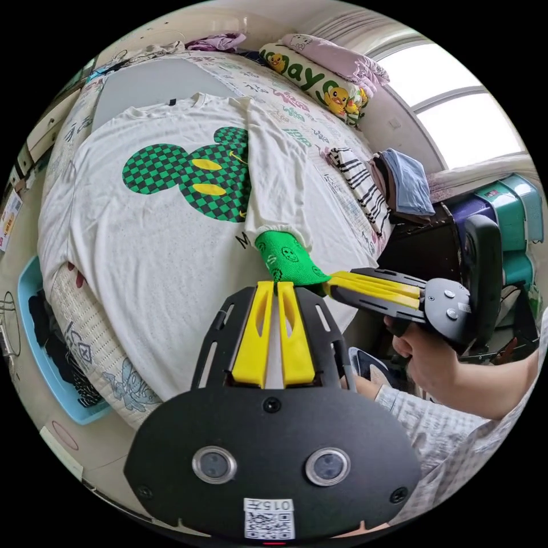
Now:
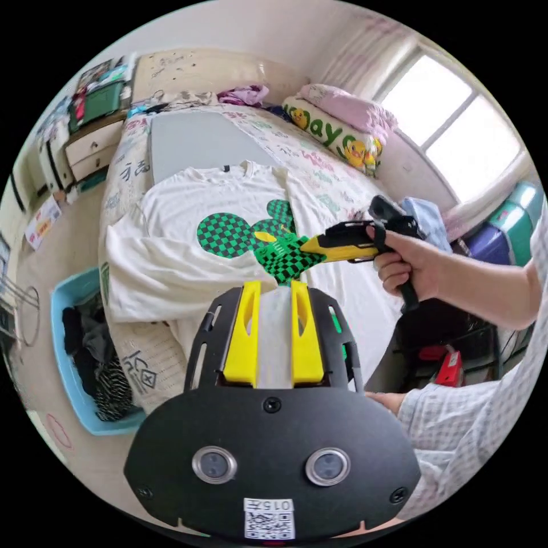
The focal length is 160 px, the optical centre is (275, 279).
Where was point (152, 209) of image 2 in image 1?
[83, 159]
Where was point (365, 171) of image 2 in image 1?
[345, 119]
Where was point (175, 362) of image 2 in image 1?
[103, 330]
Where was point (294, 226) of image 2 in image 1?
[247, 153]
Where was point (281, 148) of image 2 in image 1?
[247, 85]
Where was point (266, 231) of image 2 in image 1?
[209, 158]
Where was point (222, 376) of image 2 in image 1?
on the gripper
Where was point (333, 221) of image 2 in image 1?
[300, 153]
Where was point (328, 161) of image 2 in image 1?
[303, 102]
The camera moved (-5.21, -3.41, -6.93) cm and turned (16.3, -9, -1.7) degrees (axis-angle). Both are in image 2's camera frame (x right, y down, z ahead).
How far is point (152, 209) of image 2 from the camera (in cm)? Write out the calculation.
Same point in image 1: (83, 159)
Lens distortion: too large to triangulate
Estimated depth: about 27.7 cm
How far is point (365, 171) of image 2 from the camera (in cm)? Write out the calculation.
Same point in image 1: (345, 119)
Lens distortion: too large to triangulate
Estimated depth: about 108.4 cm
